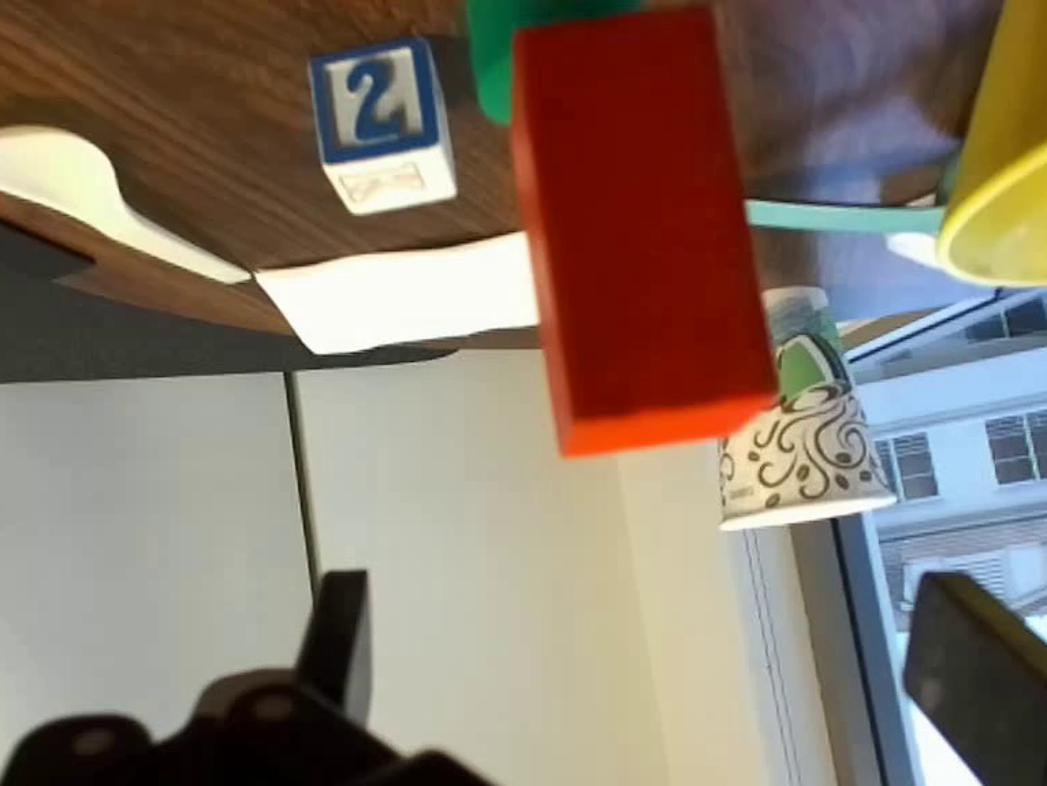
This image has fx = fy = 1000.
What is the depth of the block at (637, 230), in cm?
13.9
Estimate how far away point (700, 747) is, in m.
1.80
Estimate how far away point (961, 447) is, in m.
3.38
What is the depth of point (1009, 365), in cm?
329.1
